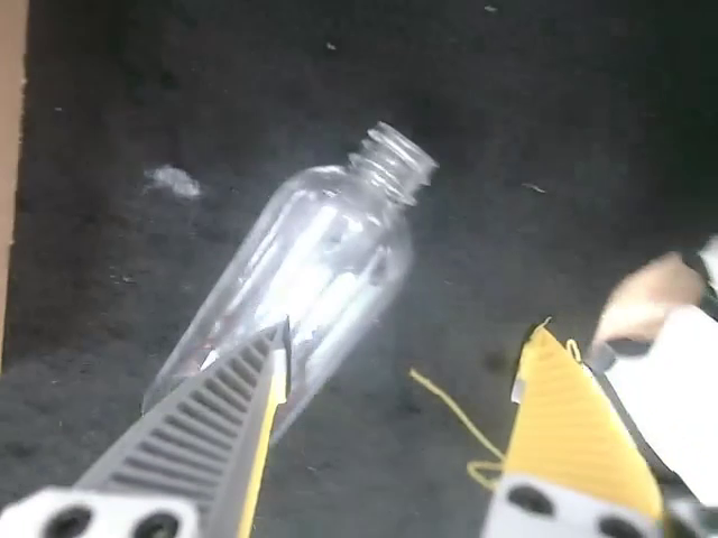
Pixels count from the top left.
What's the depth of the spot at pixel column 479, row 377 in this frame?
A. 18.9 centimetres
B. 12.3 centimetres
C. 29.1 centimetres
A.
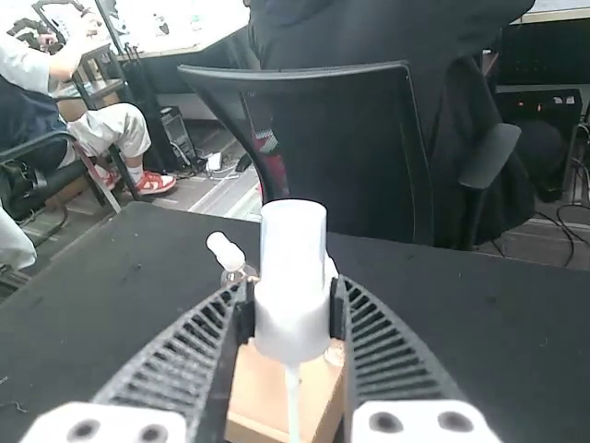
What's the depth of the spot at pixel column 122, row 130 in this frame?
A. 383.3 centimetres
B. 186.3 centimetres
B.
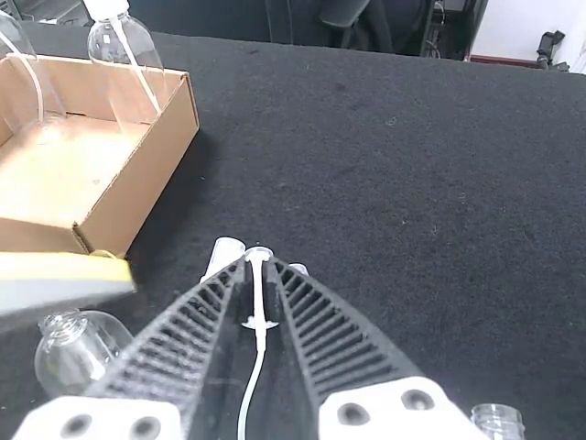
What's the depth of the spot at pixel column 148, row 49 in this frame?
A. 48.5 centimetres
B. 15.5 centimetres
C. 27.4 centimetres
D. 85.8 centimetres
C.
